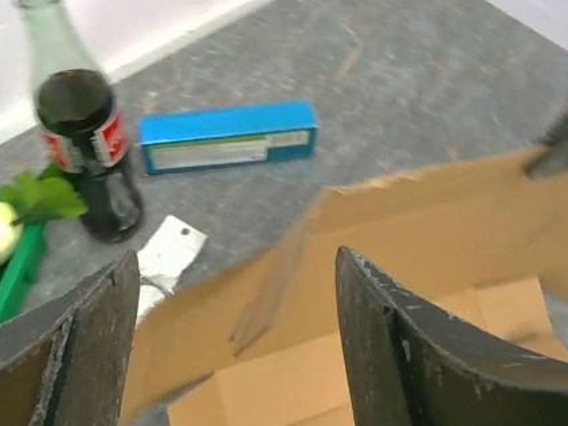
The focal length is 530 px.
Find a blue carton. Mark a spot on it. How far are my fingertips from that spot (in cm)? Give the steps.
Where the fingertips would meet: at (234, 265), depth ~ 14.9 cm
Blue carton: at (198, 140), depth ~ 54.0 cm
Ahead = object depth - fingertip depth = 54.0 - 14.9 = 39.1 cm
Right of the fingertips ~ -4.4 cm
Down from the fingertips ~ -7.6 cm
Straight-line distance = sqrt(ahead**2 + right**2 + down**2) = sqrt(39.1**2 + (-4.4)**2 + (-7.6)**2) = 40.1 cm
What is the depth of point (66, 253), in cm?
51.9
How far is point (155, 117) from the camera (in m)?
0.552
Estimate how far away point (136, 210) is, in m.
0.518
